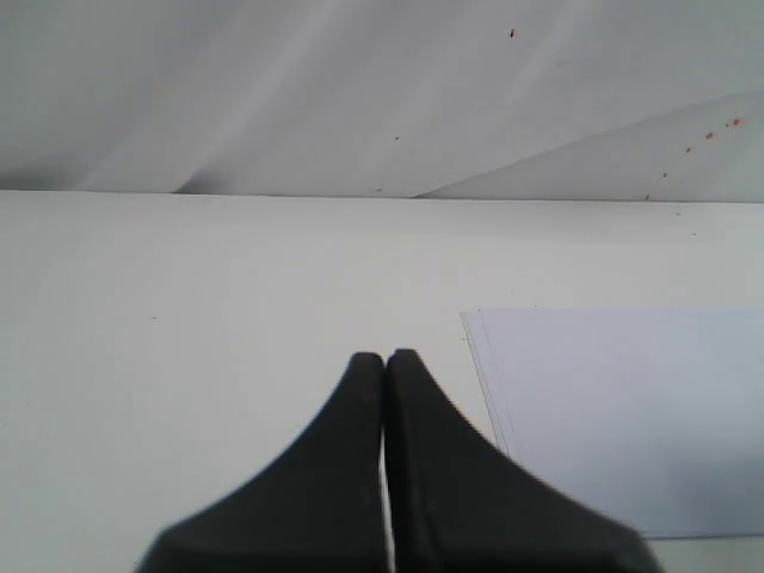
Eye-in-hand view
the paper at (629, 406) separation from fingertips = 34.3 cm.
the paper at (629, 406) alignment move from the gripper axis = 17.1 cm right; 16.6 cm down.
